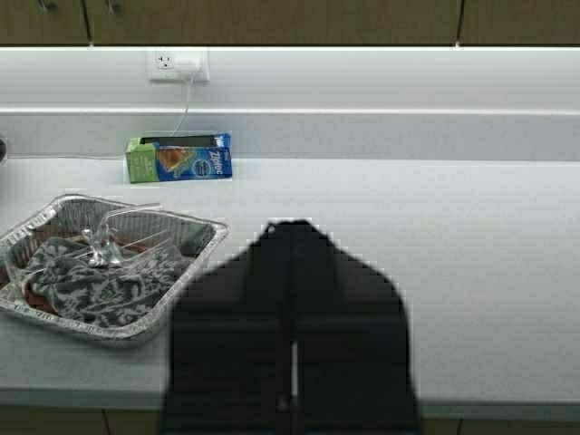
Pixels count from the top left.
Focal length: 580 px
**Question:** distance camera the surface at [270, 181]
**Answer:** 97.4 cm.

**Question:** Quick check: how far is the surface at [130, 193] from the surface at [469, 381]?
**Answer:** 60.5 cm.

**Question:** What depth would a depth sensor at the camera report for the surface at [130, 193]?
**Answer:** 94.7 cm.

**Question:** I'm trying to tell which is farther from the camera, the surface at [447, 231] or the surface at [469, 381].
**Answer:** The surface at [447, 231].

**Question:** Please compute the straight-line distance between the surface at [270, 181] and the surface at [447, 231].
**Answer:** 30.4 cm.

